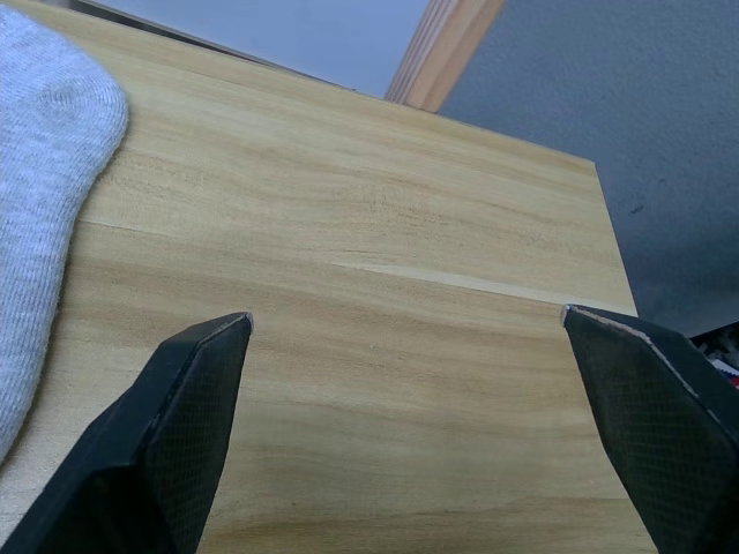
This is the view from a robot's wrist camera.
Camera distance of pixel column 248, row 139? Give it in inches. No need to be exact. 8 inches
Camera distance of pixel column 238, row 95? Give it in inches. No need to be exact. 8 inches
Camera distance of pixel column 314, row 387? Give it in inches. No need to be exact. 6 inches
Camera distance of pixel column 288, row 99? Give it in inches. No need to be exact. 9 inches
Camera distance of pixel column 196, row 395? Give it in inches. No need to be exact. 3 inches
Camera distance of pixel column 461, row 433? Give it in inches. No need to be exact. 6 inches
